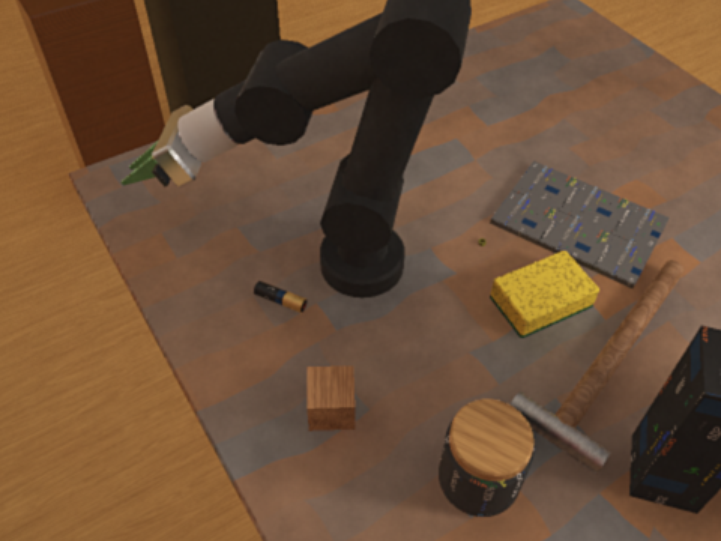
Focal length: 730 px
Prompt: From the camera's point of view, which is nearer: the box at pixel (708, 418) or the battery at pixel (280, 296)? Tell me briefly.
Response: It looks like the box is nearer.

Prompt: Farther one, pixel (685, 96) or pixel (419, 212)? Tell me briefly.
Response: Pixel (685, 96) is the more distant one.

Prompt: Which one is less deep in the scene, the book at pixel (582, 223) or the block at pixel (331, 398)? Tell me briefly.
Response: Going with the block.

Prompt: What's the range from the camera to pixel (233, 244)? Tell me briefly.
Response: Its depth is about 95.4 centimeters.

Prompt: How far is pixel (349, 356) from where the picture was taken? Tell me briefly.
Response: About 84.7 centimeters.

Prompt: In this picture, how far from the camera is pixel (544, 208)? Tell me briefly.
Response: Approximately 98.7 centimeters.

